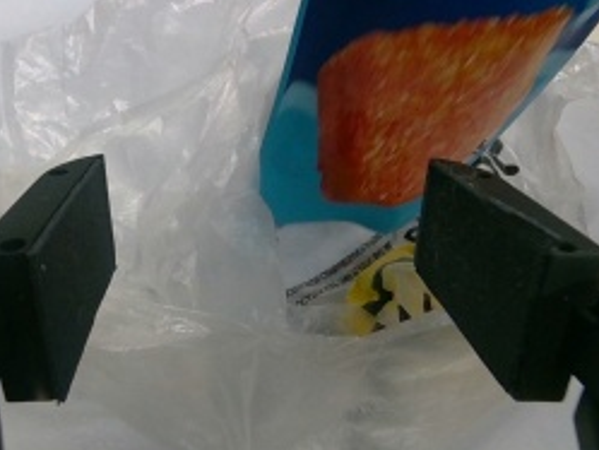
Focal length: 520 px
From this vantage point, how far off is the surface at (345, 116)? Use a full sentence.
The z-distance from the camera to the surface at (345, 116) is 160 mm.
How far back from the surface at (477, 27) is the surface at (30, 405) along the optical axis? Use a full sentence.
Compared with the surface at (477, 27), the surface at (30, 405) is farther from the lens by 29 mm.
Could you check which is nearer to the camera, the surface at (309, 273) or the surface at (22, 436)? Use a full sentence.
Between the surface at (309, 273) and the surface at (22, 436), the lens is nearest to the surface at (22, 436).
